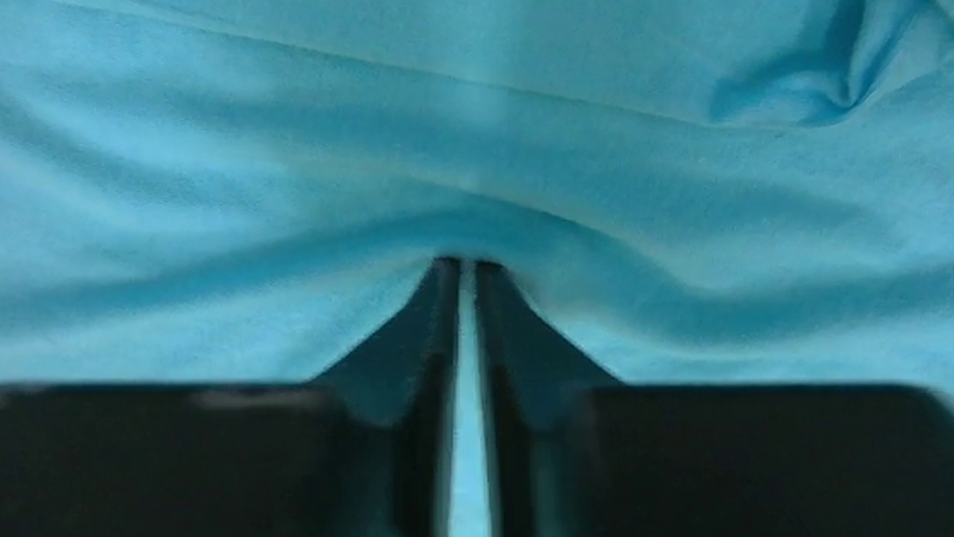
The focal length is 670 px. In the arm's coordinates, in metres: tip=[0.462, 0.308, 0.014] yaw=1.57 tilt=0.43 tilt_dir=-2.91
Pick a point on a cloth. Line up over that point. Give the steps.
Cloth: pixel (647, 36)
Where the gripper would land: (465, 268)
Error right in the image ~ 0.033 m
Error up in the image ~ 0.054 m
Image right, in the arm's axes = (cos(yaw), sin(yaw)) = (cos(1.57), sin(1.57)) = (0.001, 1.000)
Image up, in the arm's axes = (-sin(yaw), cos(yaw)) = (-1.000, 0.001)
Move = error right * image right + error up * image up = 0.033 * (0.001, 1.000) + 0.054 * (-1.000, 0.001) = (-0.054, 0.033) m
New position = tip + move = (0.462, 0.308) + (-0.054, 0.033) = (0.408, 0.341) m
Distance to move = sqrt((-0.054)**2 + 0.033**2) = 0.063 m
Lined up already (within 0.02 m)? 0.063 >= 0.02, so no
